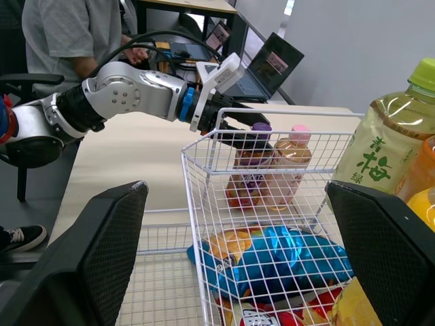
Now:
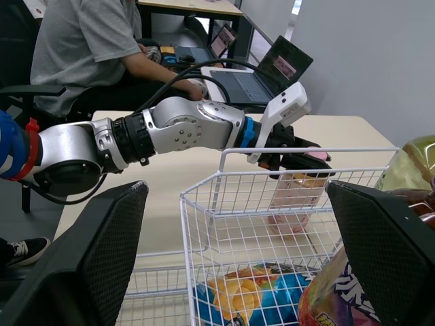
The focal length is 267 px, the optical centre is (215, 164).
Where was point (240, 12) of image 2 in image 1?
[234, 10]
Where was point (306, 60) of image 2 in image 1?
[297, 55]
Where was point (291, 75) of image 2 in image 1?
[283, 70]
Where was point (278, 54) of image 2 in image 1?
[271, 50]
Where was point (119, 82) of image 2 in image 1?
hidden
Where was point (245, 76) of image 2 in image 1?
hidden
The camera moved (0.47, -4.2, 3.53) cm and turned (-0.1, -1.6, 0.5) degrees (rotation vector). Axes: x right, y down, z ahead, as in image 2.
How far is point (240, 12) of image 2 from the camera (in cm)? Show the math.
In image 1: (234, 10)
Lens distortion: small
Corrected for the turn = (234, 10) rotated by (0.1, 1.6, -0.5) degrees = (240, 9)
Parallax in y = 9 - 12 = -3 px, too small to triangulate
Estimated depth ≈ 170.9 cm
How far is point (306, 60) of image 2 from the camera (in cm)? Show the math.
In image 1: (297, 55)
Lens distortion: small
Corrected for the turn = (297, 55) rotated by (0.1, 1.6, -0.5) degrees = (304, 53)
Parallax in y = 53 - 60 = -7 px, too small to triangulate
Estimated depth ≈ 104.3 cm
